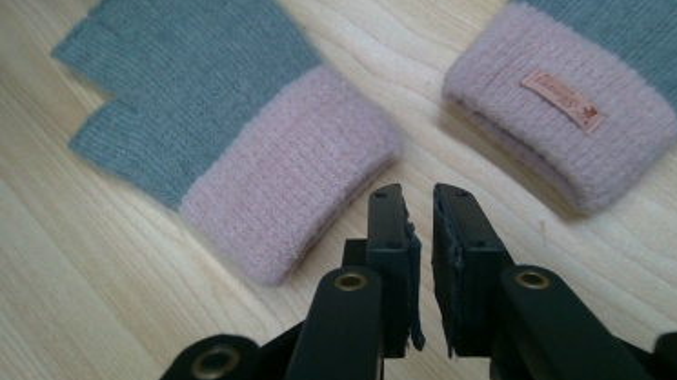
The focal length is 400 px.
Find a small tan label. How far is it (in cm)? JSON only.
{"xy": [563, 99], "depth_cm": 14.5}
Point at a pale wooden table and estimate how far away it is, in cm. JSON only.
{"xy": [111, 280], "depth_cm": 16.0}
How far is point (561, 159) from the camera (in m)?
0.141
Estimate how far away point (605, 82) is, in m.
0.148
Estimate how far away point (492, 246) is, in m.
0.077
